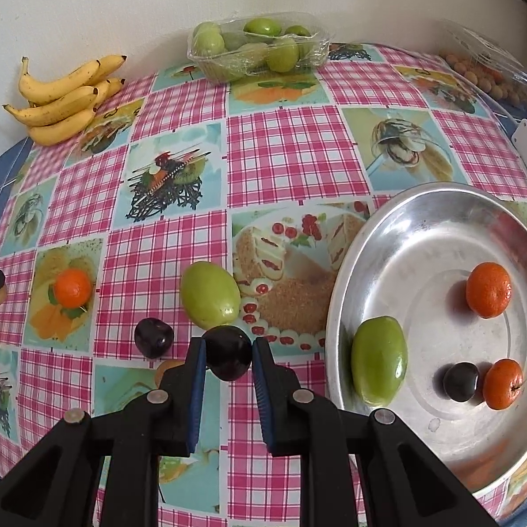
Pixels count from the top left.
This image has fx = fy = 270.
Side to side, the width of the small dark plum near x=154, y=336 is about three centimetres.
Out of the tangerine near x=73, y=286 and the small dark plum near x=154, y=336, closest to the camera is the small dark plum.
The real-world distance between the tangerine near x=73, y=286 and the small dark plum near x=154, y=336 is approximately nine centimetres.
